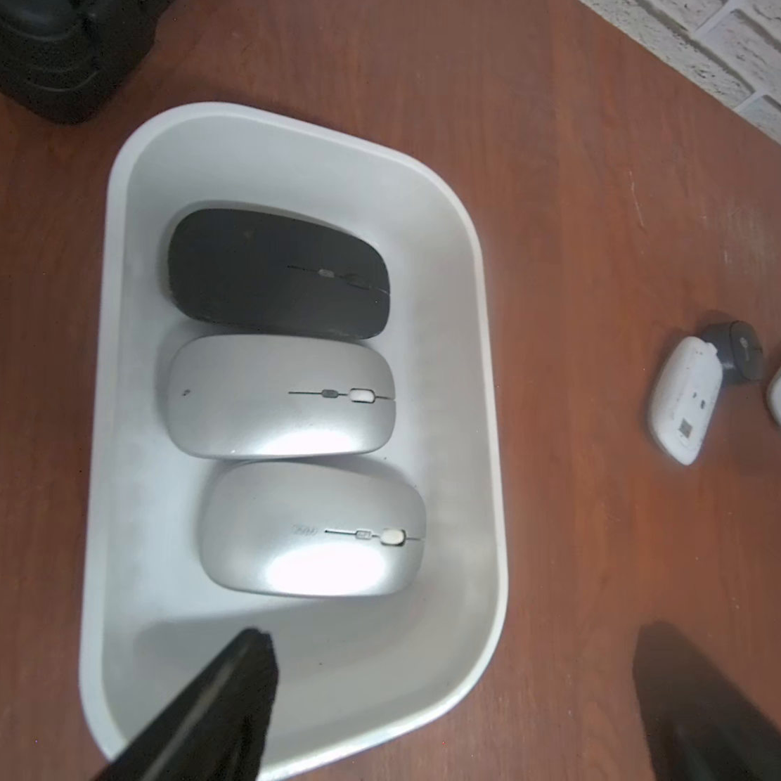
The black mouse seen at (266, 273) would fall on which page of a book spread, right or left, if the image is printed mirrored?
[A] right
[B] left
A
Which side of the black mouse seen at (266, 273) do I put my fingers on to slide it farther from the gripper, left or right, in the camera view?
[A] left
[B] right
B
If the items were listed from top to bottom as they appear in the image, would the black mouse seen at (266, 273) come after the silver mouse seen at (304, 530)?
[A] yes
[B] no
B
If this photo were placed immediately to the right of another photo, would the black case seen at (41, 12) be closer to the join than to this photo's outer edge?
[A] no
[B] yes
B
